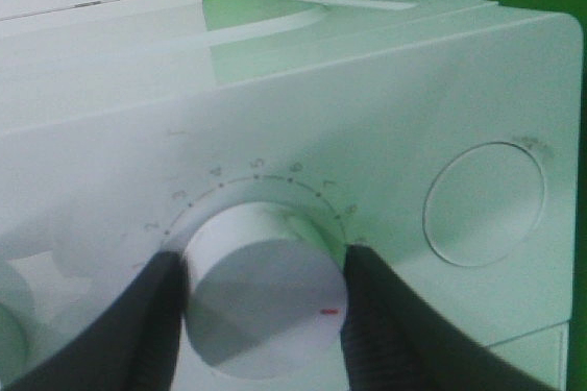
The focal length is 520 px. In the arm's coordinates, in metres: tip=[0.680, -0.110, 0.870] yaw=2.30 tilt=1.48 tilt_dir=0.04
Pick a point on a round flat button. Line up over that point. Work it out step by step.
Round flat button: at (483, 204)
Where the gripper would land: (254, 291)
Gap right in the image ≈ -0.013 m (measured parallel to the ground, though from here the point appears right of the landing spot)
Gap up in the image ≈ -0.003 m
Image right, in the arm's axes = (cos(yaw), sin(yaw)) = (cos(2.30), sin(2.30)) = (-0.666, 0.746)
Image up, in the arm's axes = (-sin(yaw), cos(yaw)) = (-0.746, -0.666)
Move = gap right × image right + gap up × image up = -0.013 × (-0.666, 0.746) + (-0.003) × (-0.746, -0.666) = (0.011, -0.008) m
Goal = tip + move = (0.680, -0.110) + (0.011, -0.008) = (0.691, -0.118) m
Length of the move = √(0.011² + (-0.008)²) = 0.014 m
Already lined up (within 0.02 m)? 0.014 < 0.02, so yes
